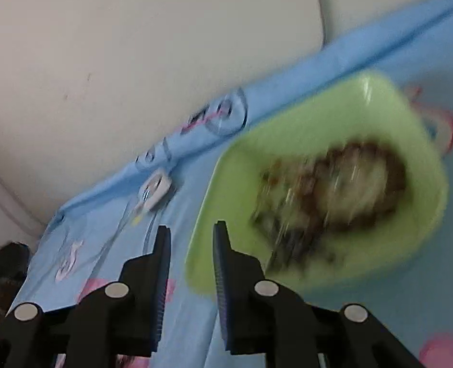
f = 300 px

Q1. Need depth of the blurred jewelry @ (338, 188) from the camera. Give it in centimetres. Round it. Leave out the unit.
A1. 22

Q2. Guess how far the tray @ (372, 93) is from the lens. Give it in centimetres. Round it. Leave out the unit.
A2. 21

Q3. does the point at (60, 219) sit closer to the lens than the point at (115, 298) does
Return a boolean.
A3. false

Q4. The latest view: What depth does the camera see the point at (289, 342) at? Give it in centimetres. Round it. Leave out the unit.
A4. 6

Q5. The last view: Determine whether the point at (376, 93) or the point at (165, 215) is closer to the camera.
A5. point at (376, 93)

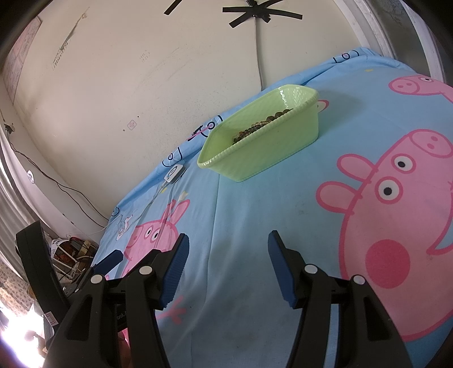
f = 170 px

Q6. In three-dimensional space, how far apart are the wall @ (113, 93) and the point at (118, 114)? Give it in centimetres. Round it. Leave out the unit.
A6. 8

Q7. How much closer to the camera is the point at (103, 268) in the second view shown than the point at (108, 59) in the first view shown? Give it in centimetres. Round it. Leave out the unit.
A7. 24

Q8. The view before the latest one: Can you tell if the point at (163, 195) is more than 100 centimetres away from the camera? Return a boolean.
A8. false

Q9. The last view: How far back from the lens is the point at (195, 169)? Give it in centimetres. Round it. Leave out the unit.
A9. 39

